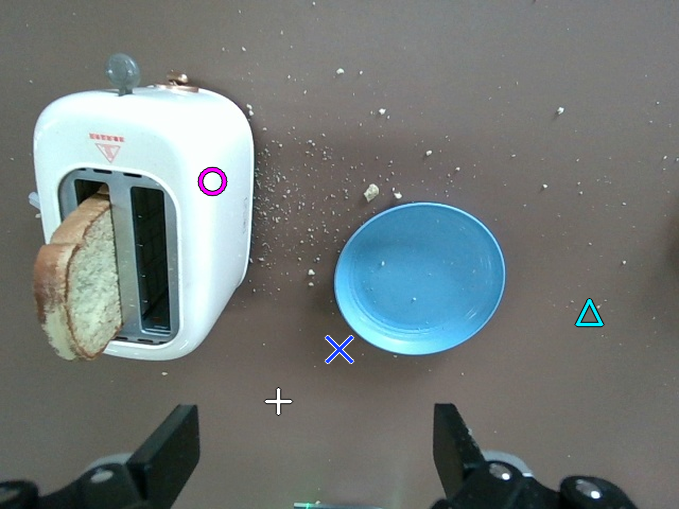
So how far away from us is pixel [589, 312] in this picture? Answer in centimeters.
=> 51.7
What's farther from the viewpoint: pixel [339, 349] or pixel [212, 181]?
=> pixel [339, 349]
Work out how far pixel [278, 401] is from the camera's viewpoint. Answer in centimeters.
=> 58.4
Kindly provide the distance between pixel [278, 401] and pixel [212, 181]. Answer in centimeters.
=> 37.5
